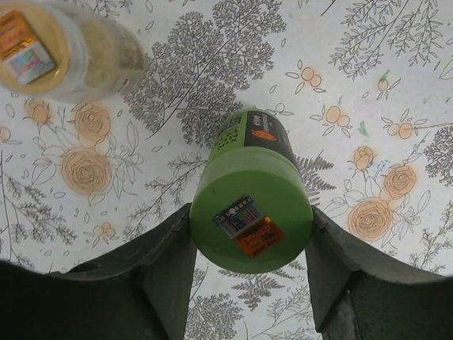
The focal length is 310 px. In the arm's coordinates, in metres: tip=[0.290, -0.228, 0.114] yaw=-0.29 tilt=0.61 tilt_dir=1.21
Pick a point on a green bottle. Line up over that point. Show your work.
Green bottle: at (249, 192)
Spot straight below the gripper: (250, 211)
Offset right in the image ≈ -0.001 m
Offset up in the image ≈ 0.018 m
Image right, in the arm's axes = (cos(yaw), sin(yaw)) = (cos(-0.29), sin(-0.29)) = (0.958, -0.286)
Image up, in the arm's axes = (-sin(yaw), cos(yaw)) = (0.286, 0.958)
Move = offset right · image right + offset up · image up = -0.001 · (0.958, -0.286) + 0.018 · (0.286, 0.958) = (0.004, 0.018) m
New position = tip + move = (0.290, -0.228) + (0.004, 0.018) = (0.294, -0.210) m
Length of the move = √(0.004² + 0.018²) = 0.018 m
Already lined up (within 0.02 m)? 0.018 < 0.02, so yes
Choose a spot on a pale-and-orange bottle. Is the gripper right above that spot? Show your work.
Pale-and-orange bottle: at (59, 46)
Spot straight below the gripper: (250, 211)
Offset right in the image ≈ -0.081 m
Offset up in the image ≈ 0.074 m
Image right, in the arm's axes = (cos(yaw), sin(yaw)) = (cos(-0.29), sin(-0.29)) = (0.958, -0.286)
Image up, in the arm's axes = (-sin(yaw), cos(yaw)) = (0.286, 0.958)
Move = offset right · image right + offset up · image up = -0.081 · (0.958, -0.286) + 0.074 · (0.286, 0.958) = (-0.056, 0.094) m
New position = tip + move = (0.290, -0.228) + (-0.056, 0.094) = (0.234, -0.134) m
Length of the move = √((-0.056)² + 0.094²) = 0.109 m
Lined up (within 0.02 m)? 0.109 ≥ 0.02, so no
